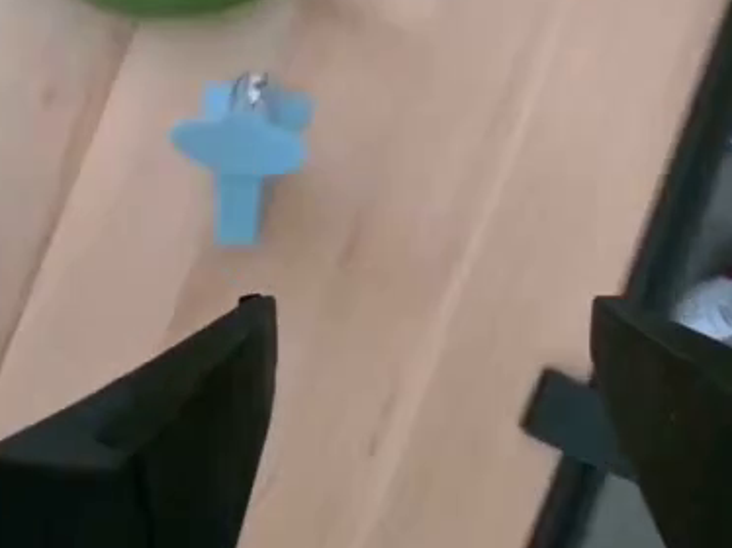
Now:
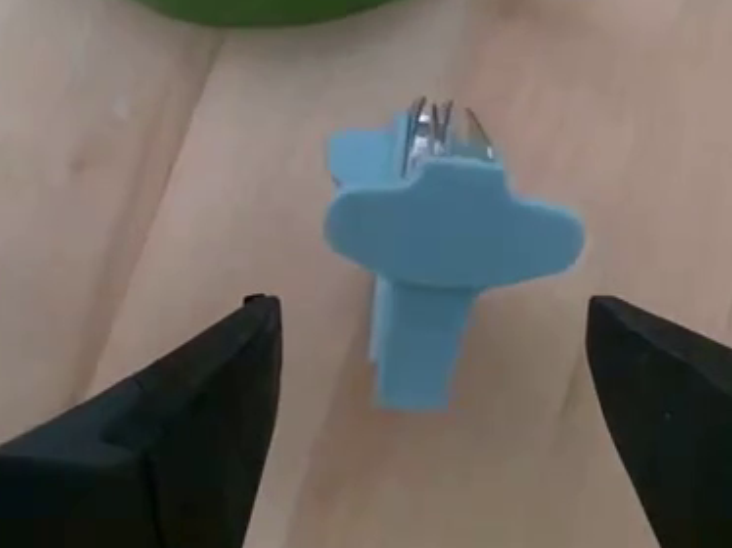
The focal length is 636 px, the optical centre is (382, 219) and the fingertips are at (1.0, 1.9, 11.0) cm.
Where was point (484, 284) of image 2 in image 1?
[261, 178]
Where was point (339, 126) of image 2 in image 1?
[212, 80]
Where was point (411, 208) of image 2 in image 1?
[219, 135]
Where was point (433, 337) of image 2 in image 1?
[243, 208]
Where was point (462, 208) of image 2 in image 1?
[245, 137]
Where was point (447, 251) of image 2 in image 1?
[239, 159]
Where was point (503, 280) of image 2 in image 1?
[271, 172]
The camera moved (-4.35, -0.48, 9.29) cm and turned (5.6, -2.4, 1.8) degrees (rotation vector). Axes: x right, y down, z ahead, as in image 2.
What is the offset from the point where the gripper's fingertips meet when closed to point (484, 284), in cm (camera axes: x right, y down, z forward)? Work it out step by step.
In image 1: (261, 178)
Lens distortion: small
Corrected for the turn = (261, 178) rotated by (-5.6, 2.4, -1.8) degrees = (288, 244)
Disparity in x = 288 - 484 = -196 px
Pixels from centre = 288 - 382 = -94 px
Depth = (focal length × move right - pixels from centre × move ahead) / disparity = (636 × (-4.35) - (-94) × 9.29) / (-196) = (-2766.6 - (-873.26)) / (-196) = -1893.34 / (-196) = 9.7 cm
Right of the camera = (x - centre x) × depth / focal length = (484 - 382) × 9.7 / 636 = 1.6 cm
Down from the camera = (y - centre y) × depth / focal length = (284 - 219) × 9.7 / 636 = 1.0 cm
From the fingertips = (right, down, depth) - fingertips = (1.6, 1.0, 9.7) - (1.0, 1.9, 11.0) = (0.6, -0.9, -1.3) cm
Between the fingers? maybe
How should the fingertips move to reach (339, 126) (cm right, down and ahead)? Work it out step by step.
In image 1: (212, 80)
Lens distortion: small
Corrected for the turn = (212, 80) rotated by (-5.6, 2.4, -1.8) degrees = (240, 150)
Disparity in x = 240 - 339 = -99 px
Pixels from centre = 240 - 382 = -142 px
Depth = (focal length × move right - pixels from centre × move ahead) / disparity = (636 × (-4.35) - (-142) × 9.29) / (-99) = (-2766.6 - (-1319.18)) / (-99) = -1447.42 / (-99) = 14.6 cm
Right of the camera = (x - centre x) × depth / focal length = (339 - 382) × 14.6 / 636 = -1.0 cm
Down from the camera = (y - centre y) × depth / focal length = (126 - 219) × 14.6 / 636 = -2.1 cm
From the fingertips = (right, down, depth) - fingertips = (-1.0, -2.1, 14.6) - (1.0, 1.9, 11.0) = (-2.0, -4.0, 3.6) cm
Between the fingers? no
